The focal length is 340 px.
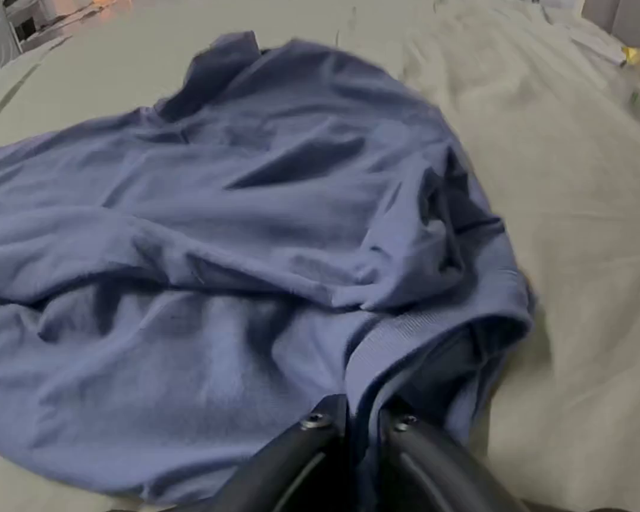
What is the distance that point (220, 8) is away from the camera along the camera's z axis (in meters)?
0.509

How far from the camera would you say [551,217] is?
17.3 cm

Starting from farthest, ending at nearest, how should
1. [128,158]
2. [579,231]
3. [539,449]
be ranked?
[128,158] > [579,231] > [539,449]

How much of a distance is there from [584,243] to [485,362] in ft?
0.373

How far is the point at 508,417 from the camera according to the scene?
115 mm

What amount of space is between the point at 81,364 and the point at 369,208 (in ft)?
0.533

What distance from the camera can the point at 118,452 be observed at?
4.53 inches

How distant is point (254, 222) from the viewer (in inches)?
6.53

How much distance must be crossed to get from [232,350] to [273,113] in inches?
6.44

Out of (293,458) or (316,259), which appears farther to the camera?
(316,259)

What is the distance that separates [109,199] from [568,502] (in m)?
0.294

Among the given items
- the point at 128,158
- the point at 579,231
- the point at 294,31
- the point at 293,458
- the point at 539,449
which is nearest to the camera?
the point at 293,458

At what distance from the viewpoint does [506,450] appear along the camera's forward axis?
108 mm

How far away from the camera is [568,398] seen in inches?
4.52

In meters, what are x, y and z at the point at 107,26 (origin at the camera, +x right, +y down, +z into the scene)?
(-0.538, -0.547, 0.599)

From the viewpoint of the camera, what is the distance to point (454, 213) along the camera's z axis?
15.8cm

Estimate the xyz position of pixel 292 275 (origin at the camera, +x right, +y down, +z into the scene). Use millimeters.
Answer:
(-12, 8, 143)

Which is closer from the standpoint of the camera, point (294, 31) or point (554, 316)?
point (554, 316)

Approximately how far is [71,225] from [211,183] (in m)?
0.100

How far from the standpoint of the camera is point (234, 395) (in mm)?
125

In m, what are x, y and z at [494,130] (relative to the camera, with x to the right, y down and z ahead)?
(0.132, -0.098, 0.225)

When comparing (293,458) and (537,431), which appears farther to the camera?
(537,431)

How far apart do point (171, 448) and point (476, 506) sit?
0.117 meters
